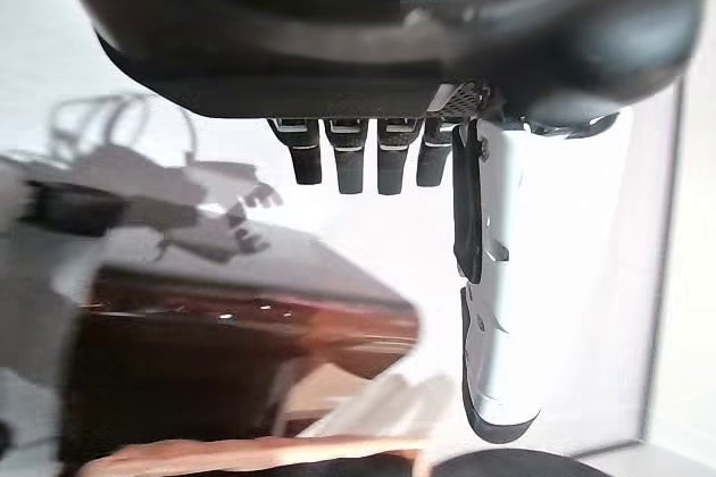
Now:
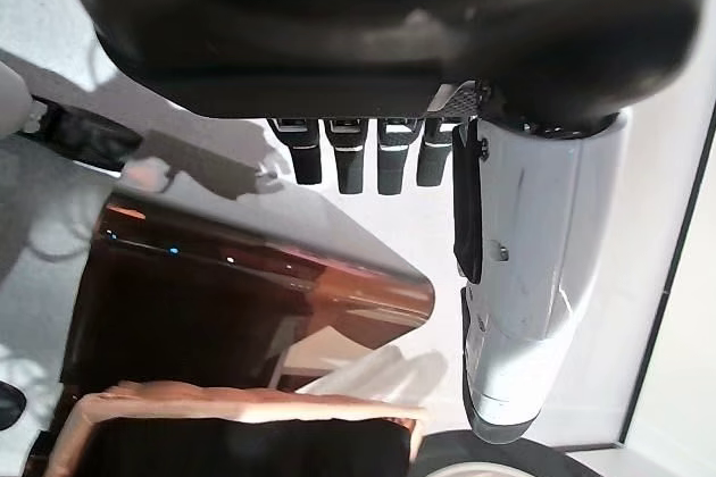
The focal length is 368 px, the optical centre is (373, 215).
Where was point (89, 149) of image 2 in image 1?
[73, 222]
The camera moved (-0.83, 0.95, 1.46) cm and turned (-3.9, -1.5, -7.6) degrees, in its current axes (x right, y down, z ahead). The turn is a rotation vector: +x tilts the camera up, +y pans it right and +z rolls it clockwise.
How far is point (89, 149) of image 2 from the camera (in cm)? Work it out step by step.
Same point in image 1: (73, 222)
Lens distortion: small
With the camera's turn undone = (73, 222) rotated by (3.9, 1.5, 7.6) degrees = (91, 159)
Disparity in y = 159 − 149 = 10 px
Pixels from centre = 159 − 215 = -56 px
Depth = (focal length × move down − pixels from centre × move ahead) / disparity = (368 × 0.95 − (-56) × 1.46) / 10 = (349.6 − (-81.76)) / 10 = 431.36 / 10 = 43.1 cm
